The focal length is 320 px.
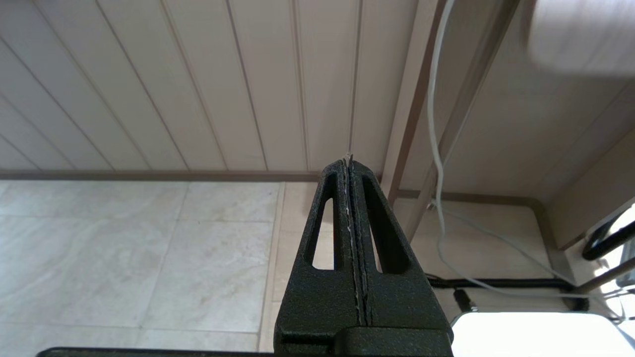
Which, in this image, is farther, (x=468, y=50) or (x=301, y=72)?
(x=301, y=72)

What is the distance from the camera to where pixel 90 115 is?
0.816 meters

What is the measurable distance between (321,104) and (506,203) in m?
0.622

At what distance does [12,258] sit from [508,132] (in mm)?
1355

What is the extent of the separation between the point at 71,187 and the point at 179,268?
50.2 centimetres

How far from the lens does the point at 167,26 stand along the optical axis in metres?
0.624

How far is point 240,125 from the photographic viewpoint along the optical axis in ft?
2.754

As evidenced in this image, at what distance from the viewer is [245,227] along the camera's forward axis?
3.011 ft

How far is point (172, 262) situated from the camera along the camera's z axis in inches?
33.83

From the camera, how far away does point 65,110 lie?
0.803m

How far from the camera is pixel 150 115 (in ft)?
2.668

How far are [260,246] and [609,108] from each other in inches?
33.90

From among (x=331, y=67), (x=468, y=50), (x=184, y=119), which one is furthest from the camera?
(x=184, y=119)

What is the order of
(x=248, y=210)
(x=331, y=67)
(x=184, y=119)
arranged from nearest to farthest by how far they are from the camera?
(x=331, y=67) < (x=184, y=119) < (x=248, y=210)

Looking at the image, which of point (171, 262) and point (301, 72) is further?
point (171, 262)

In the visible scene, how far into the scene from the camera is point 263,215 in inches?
36.99

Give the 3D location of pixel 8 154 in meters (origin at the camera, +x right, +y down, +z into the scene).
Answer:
(-0.939, -0.085, 0.951)

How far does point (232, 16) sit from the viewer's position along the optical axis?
608mm

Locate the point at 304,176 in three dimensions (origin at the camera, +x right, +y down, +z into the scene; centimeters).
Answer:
(-4.5, -1.8, 99.5)

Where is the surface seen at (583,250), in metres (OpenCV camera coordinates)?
(0.664, 0.171, 0.798)

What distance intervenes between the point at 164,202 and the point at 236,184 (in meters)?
0.221

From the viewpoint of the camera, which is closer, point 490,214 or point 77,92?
point 77,92

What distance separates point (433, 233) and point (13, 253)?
119.1cm
